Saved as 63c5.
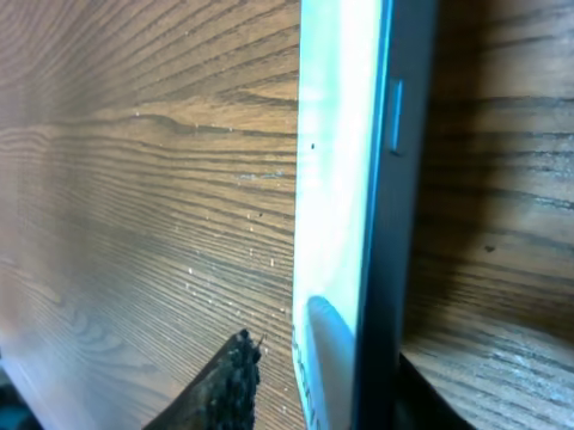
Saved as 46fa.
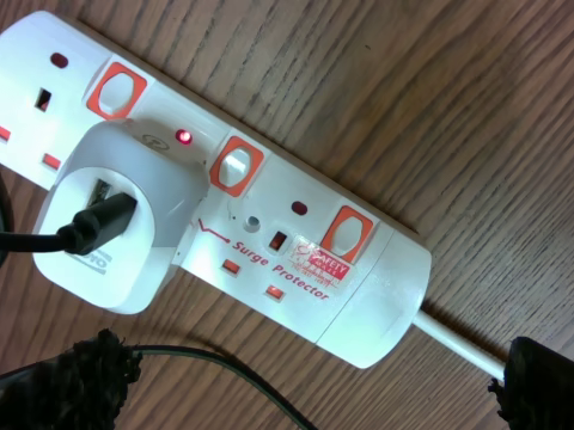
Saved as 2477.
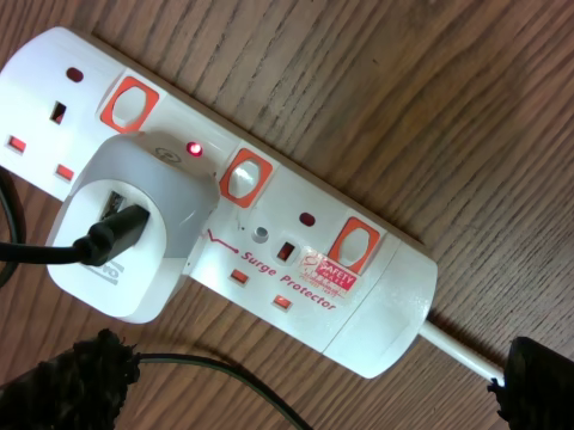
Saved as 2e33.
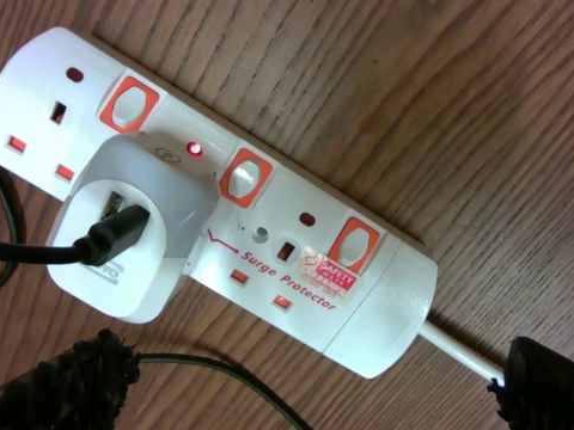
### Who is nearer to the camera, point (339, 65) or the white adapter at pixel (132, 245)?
white adapter at pixel (132, 245)

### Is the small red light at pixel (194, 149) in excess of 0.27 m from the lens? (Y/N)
N.

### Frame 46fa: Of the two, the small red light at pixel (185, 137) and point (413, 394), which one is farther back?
point (413, 394)

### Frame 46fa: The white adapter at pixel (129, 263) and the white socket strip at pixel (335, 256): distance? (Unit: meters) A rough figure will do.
0.08

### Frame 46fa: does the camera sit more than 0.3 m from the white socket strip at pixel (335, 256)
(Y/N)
N.

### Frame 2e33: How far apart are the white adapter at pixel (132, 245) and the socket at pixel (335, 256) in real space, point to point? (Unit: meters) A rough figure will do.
0.08

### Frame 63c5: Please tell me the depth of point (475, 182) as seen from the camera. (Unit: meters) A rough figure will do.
0.10

